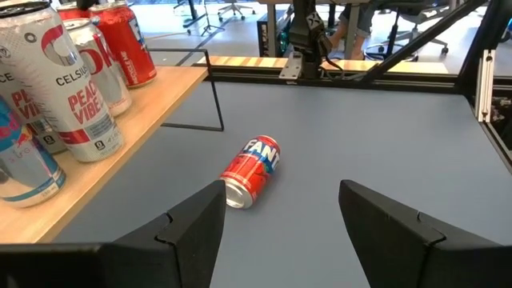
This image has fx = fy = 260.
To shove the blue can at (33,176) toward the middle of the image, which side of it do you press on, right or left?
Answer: left
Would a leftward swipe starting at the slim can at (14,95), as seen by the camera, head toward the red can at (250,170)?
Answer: no
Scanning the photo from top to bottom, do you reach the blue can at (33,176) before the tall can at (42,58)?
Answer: no
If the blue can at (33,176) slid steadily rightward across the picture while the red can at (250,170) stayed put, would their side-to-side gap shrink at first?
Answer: yes
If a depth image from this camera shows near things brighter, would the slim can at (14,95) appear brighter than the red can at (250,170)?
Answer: yes
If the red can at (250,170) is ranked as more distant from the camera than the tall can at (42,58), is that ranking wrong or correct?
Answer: correct
